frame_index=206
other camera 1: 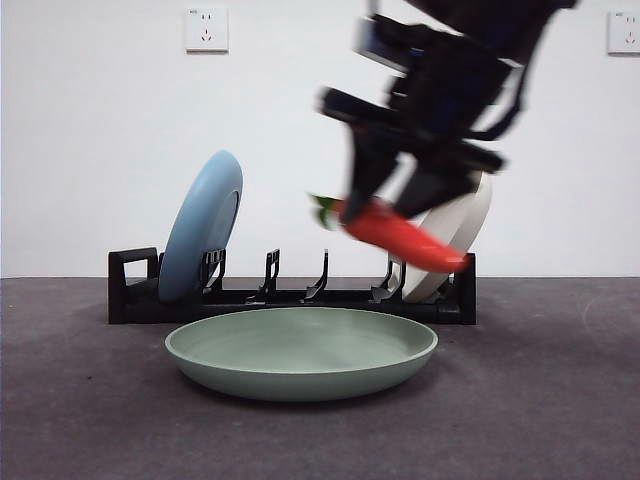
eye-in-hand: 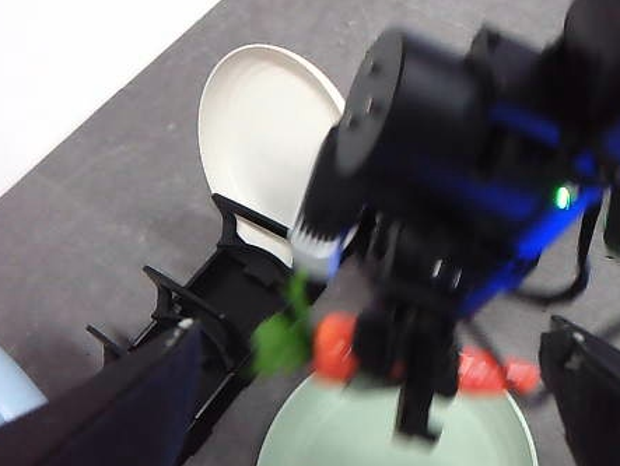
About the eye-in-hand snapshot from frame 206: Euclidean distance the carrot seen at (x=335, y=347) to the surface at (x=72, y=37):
25.3 inches
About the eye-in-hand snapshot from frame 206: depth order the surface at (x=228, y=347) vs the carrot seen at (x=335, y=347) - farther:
the surface at (x=228, y=347)
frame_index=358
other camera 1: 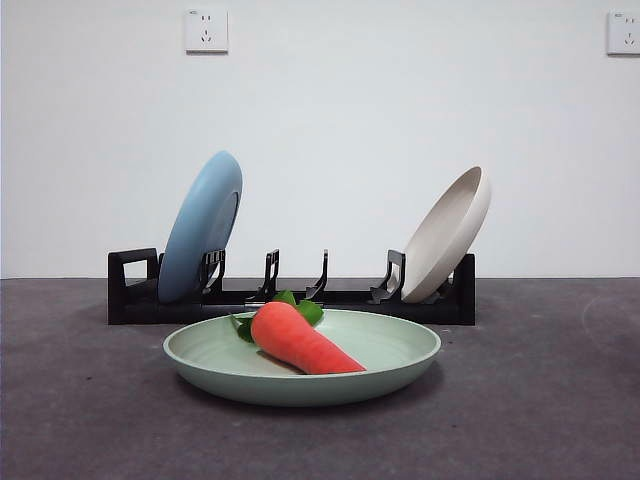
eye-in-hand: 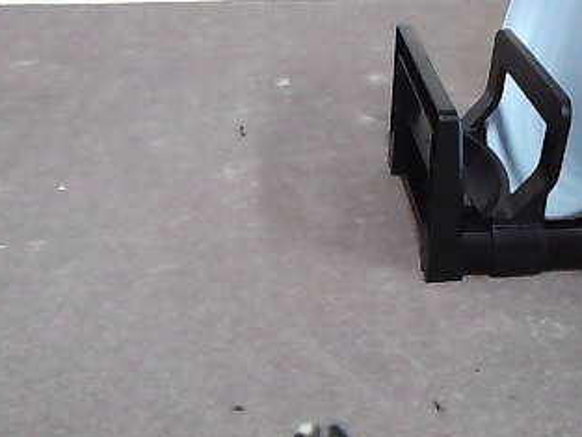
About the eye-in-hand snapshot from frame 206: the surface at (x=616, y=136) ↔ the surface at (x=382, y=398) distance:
12.1 inches
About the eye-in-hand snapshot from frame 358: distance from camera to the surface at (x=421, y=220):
15.5 inches
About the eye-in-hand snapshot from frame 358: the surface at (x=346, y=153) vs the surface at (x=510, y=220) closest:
the surface at (x=510, y=220)
